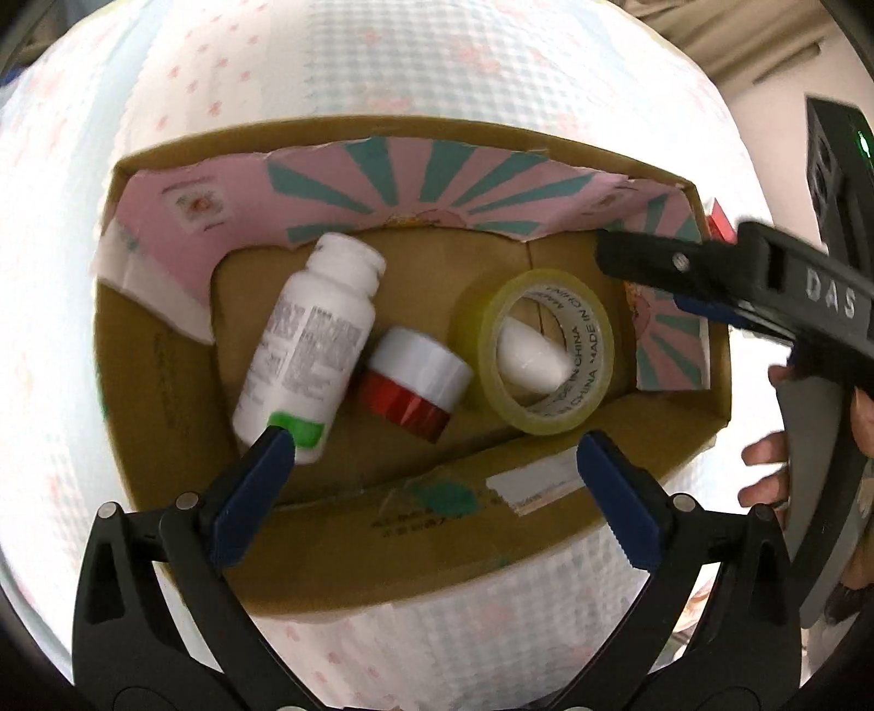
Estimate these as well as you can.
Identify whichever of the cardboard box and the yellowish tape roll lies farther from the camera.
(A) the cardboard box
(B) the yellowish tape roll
B
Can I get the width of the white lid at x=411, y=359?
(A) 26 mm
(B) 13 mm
A
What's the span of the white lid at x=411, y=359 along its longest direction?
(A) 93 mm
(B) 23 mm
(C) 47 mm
C
